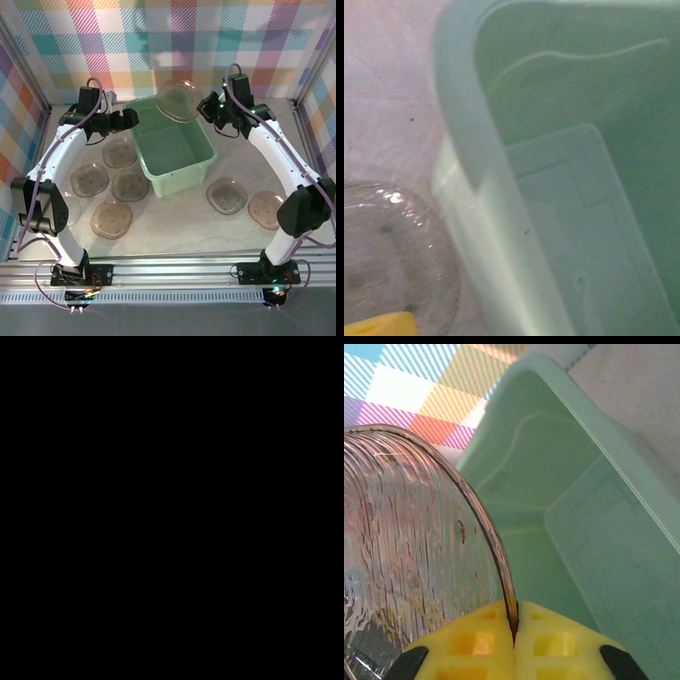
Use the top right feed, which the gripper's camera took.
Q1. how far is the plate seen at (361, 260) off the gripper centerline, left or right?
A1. The lateral shift required before the jaws line up with the plate seen at (361, 260) is 15.3 centimetres to the left.

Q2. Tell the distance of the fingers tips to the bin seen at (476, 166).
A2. Straight-line range from the fingertips to the bin seen at (476, 166): 5.9 centimetres.

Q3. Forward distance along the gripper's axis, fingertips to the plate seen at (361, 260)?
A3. The gripper's remaining advance to be level with the plate seen at (361, 260) is 14.0 centimetres.

